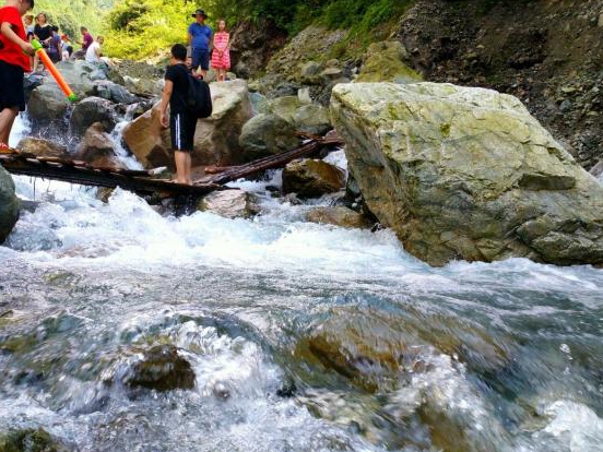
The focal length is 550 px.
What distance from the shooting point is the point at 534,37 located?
11.8 metres

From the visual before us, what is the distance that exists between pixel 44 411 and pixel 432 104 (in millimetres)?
4838

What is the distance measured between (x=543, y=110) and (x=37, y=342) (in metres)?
9.79

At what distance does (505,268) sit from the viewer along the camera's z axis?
506cm

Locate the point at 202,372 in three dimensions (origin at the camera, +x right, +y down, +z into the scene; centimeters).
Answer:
(-44, 66, 250)

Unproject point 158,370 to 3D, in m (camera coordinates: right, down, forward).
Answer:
(-0.63, 0.64, 2.45)

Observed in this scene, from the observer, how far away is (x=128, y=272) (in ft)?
14.9

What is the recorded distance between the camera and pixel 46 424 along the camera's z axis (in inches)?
84.6

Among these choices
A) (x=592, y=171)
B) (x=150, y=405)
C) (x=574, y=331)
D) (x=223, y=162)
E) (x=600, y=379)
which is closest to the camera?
(x=150, y=405)

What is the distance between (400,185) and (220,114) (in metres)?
5.80

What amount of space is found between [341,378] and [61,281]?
2.45 m

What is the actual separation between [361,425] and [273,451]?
1.32ft

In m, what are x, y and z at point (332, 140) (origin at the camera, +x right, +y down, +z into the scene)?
(0.58, -1.59, 10.14)

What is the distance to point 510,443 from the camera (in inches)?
90.2

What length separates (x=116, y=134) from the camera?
11999 mm

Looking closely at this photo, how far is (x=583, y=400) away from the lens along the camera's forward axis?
265 cm

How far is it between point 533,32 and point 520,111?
6888 millimetres

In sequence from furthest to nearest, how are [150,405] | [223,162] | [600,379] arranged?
1. [223,162]
2. [600,379]
3. [150,405]

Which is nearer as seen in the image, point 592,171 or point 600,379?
point 600,379

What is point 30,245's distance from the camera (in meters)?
5.54

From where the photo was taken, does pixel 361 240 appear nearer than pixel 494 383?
No

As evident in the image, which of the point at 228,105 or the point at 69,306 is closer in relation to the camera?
the point at 69,306

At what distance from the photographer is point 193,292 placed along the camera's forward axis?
3.92 m
